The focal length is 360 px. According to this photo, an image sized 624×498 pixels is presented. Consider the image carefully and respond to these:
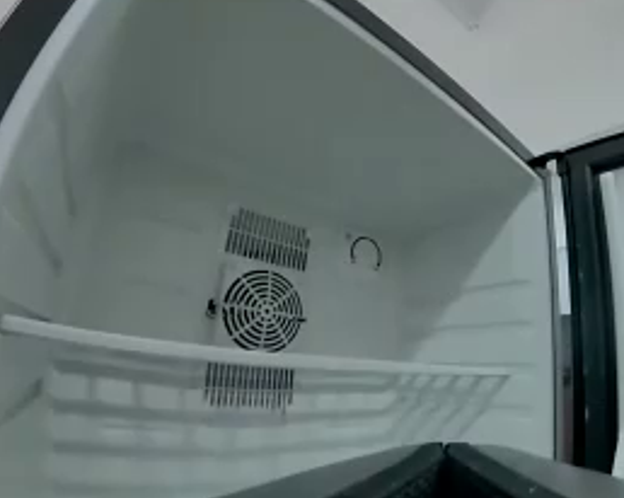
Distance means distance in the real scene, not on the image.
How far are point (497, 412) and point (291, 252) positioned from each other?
0.268m

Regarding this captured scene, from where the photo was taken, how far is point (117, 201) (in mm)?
331

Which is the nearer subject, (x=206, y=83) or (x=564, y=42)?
(x=206, y=83)

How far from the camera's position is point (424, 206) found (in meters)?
0.394

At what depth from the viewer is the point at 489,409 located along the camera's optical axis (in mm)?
307

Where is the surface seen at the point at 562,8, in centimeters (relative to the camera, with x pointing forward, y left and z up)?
(211.6, -177.2, 196.2)

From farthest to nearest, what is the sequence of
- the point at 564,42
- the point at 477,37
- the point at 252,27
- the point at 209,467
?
the point at 477,37 → the point at 564,42 → the point at 209,467 → the point at 252,27

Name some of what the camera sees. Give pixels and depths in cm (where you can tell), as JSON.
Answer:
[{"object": "round fan vent", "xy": [260, 305], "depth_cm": 37.4}, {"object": "wire shelf", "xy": [247, 358]}, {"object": "white fridge", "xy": [151, 139], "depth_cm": 33.2}]

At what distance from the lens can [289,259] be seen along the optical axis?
39.9cm

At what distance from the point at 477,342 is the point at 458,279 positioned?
0.076 metres

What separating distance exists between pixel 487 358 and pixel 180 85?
0.360m

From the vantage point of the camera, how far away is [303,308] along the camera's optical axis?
39.5cm

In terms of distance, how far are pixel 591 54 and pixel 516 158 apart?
102.30 inches

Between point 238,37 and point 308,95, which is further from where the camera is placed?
point 308,95

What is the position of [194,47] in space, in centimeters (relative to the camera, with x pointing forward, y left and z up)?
(24.3, 8.5, 13.4)

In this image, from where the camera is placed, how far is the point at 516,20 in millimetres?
2489

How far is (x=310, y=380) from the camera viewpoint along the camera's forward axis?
1.265 ft

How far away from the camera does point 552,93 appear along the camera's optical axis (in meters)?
2.103
